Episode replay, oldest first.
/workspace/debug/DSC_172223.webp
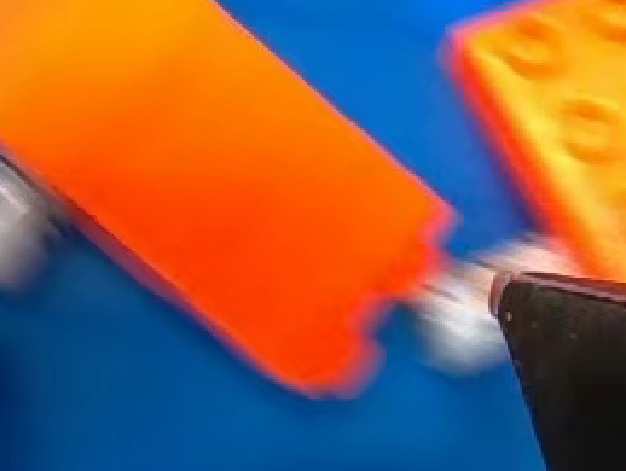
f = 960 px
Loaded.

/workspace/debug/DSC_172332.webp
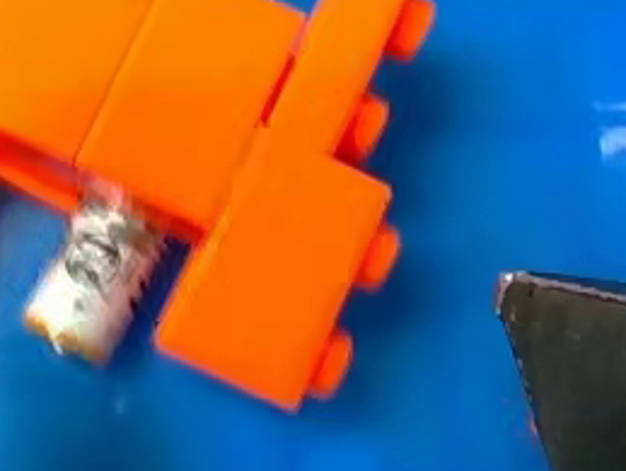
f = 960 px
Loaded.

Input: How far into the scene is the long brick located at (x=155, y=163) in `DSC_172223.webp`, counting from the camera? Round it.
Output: ~0.11 meters.
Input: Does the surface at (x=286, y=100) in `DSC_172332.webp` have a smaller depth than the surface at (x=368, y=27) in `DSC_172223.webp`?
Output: Yes.
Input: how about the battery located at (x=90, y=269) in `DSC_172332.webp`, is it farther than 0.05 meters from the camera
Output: Yes.
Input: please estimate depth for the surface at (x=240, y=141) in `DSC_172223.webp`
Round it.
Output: ~0.12 meters.
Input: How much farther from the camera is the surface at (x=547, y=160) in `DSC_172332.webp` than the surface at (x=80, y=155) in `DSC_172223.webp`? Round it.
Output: 0.03 meters.
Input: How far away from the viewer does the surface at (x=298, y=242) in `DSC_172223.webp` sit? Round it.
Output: ~0.12 meters.
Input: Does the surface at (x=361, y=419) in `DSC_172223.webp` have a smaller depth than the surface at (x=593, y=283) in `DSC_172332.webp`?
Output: No.
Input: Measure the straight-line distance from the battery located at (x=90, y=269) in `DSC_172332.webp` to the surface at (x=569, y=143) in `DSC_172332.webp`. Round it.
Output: ~0.07 meters.
